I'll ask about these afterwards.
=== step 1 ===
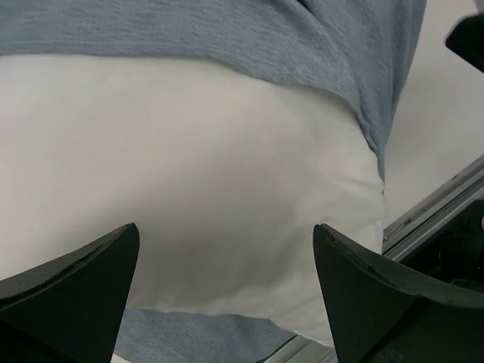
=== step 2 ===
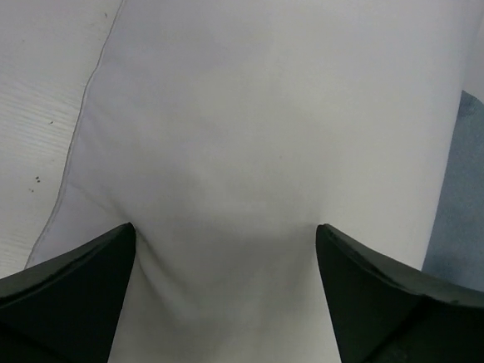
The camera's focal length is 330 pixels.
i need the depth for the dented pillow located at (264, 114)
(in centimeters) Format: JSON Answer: {"value_cm": 16.5}
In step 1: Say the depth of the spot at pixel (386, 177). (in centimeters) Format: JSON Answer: {"value_cm": 43.7}
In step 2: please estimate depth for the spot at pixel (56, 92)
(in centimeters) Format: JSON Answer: {"value_cm": 28.4}
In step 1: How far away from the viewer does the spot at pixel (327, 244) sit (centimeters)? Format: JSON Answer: {"value_cm": 12.9}
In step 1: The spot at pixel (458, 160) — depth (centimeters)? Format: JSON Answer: {"value_cm": 48.3}
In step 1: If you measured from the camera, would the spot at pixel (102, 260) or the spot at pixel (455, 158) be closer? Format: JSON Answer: {"value": "spot at pixel (102, 260)"}
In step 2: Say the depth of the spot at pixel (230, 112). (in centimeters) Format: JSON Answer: {"value_cm": 16.2}
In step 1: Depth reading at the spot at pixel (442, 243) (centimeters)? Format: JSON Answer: {"value_cm": 45.2}
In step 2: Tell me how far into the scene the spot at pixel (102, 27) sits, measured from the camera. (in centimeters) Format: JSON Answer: {"value_cm": 29.7}
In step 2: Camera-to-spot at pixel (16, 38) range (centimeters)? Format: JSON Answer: {"value_cm": 27.1}
